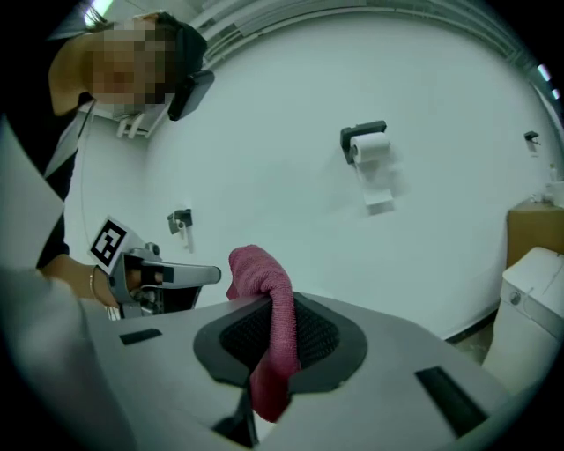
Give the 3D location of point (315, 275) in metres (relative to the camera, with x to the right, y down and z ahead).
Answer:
(0.136, 0.202, 0.520)

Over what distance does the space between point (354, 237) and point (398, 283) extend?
26.2 centimetres

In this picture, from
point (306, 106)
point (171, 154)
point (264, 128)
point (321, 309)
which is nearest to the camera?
point (321, 309)

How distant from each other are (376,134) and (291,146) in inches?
13.54

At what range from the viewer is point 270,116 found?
56.4cm

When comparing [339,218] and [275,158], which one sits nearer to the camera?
[339,218]

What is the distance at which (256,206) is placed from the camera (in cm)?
61.2

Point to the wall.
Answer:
(264, 114)

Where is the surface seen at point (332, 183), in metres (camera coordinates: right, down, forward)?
(0.192, -0.164, 0.483)

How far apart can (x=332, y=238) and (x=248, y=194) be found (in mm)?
433

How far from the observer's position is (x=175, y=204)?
2.911 ft

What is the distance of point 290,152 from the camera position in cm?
53.9

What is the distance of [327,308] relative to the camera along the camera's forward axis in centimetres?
7.2

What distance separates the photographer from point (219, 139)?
69.3 centimetres

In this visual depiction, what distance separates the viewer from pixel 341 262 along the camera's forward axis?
481 mm

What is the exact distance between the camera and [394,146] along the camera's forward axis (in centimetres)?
38.2

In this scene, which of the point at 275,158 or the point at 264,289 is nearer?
the point at 264,289

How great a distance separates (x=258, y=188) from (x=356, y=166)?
42.0 centimetres
